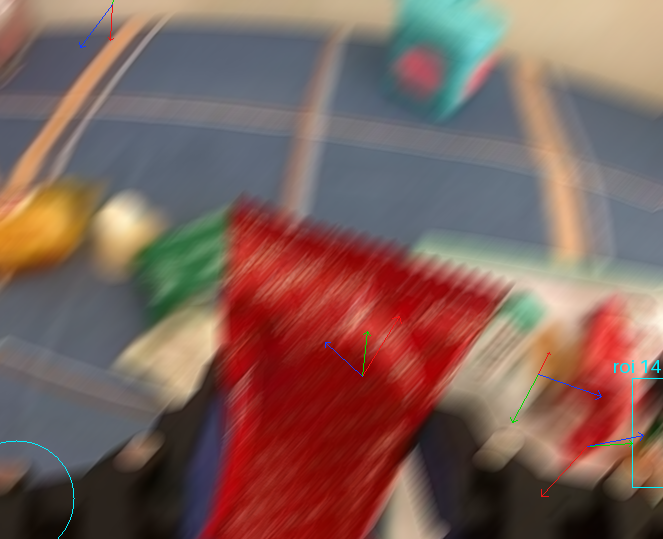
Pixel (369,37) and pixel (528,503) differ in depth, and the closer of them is pixel (528,503).
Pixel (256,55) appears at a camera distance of 0.391 m.
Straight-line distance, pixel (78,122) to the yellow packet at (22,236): 0.143 m.
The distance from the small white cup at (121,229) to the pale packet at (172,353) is 0.084 m.
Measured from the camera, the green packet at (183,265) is 0.251 m away.
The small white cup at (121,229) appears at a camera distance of 0.253 m.
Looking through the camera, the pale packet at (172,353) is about 0.234 m away.
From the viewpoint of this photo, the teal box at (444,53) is 0.322 m away.
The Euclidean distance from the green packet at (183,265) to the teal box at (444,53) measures 0.254 m.
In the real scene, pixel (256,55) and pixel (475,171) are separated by 0.231 m, point to point.
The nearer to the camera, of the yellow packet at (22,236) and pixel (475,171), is the yellow packet at (22,236).
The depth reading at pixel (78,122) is 0.332 m.
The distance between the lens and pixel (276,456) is 0.102 m.
